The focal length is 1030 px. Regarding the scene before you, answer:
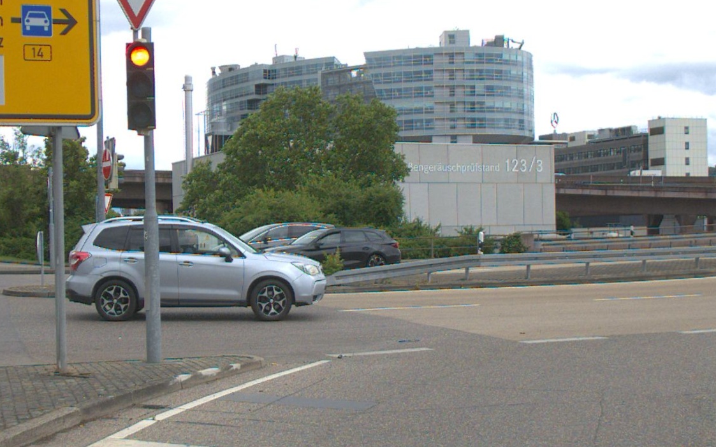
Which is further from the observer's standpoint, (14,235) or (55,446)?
(14,235)

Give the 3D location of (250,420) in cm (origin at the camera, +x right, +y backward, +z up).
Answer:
(-85, -807, -148)

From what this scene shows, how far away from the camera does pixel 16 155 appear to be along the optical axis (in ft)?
204

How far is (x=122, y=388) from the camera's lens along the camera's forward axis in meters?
8.82

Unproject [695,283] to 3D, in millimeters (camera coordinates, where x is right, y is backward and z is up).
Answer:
(8557, -27024, -1455)

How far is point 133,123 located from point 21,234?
5468 centimetres

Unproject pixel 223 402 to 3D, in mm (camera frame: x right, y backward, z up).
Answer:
(-1179, -8972, -1501)

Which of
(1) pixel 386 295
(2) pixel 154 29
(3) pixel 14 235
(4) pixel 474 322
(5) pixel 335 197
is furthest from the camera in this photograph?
(3) pixel 14 235

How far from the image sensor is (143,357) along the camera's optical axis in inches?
496

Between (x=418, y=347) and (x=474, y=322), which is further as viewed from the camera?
(x=474, y=322)

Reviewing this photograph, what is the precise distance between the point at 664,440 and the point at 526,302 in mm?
13636

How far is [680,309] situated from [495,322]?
4.52 meters

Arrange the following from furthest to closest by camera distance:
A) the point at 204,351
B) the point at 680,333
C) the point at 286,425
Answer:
1. the point at 680,333
2. the point at 204,351
3. the point at 286,425

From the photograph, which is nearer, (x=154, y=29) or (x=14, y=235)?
(x=154, y=29)

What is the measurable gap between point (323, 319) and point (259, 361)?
596 centimetres

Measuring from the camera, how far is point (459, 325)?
16.7 meters

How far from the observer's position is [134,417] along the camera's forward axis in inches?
319

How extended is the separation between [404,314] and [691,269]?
47.3ft

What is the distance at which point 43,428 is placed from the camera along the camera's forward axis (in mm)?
7065

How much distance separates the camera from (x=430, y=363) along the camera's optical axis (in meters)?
12.0

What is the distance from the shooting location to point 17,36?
32.4 ft

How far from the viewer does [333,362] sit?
39.5 feet

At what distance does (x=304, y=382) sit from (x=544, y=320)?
7959 millimetres
